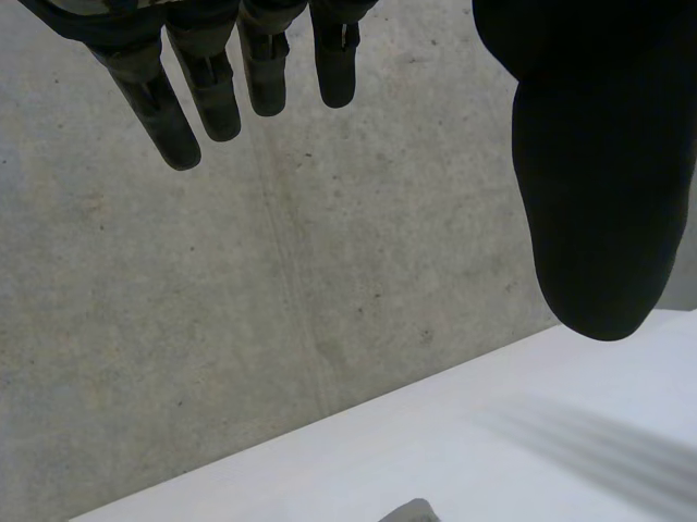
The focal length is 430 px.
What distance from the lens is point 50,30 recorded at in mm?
578

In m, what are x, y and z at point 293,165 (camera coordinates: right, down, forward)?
(-0.091, -0.161, 0.693)

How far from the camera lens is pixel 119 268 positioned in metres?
0.600

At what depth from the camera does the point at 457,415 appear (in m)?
0.585

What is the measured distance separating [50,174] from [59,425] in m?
0.340

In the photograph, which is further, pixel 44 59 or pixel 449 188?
pixel 449 188

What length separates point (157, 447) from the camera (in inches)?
24.08

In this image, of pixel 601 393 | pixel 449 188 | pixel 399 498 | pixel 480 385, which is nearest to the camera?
pixel 399 498

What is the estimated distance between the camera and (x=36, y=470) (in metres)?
0.560

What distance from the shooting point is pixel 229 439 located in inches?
25.45

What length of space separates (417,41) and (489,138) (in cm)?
22.6

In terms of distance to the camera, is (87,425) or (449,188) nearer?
(87,425)

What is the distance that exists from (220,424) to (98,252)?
0.306 meters

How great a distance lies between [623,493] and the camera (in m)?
0.366

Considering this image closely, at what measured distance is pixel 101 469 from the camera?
586mm

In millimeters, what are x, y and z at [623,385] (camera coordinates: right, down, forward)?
(354, 157, 548)

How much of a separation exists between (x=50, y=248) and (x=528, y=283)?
2.679 feet

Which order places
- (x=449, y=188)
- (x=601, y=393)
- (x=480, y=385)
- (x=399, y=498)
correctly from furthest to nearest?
(x=449, y=188), (x=480, y=385), (x=601, y=393), (x=399, y=498)

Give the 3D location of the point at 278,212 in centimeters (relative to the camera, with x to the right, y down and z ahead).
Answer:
(-11.4, -8.3, 68.3)

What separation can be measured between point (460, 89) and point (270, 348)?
590 millimetres

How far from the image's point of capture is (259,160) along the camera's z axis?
67.4 cm

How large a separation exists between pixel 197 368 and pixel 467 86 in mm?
696

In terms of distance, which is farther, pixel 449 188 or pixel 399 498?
pixel 449 188
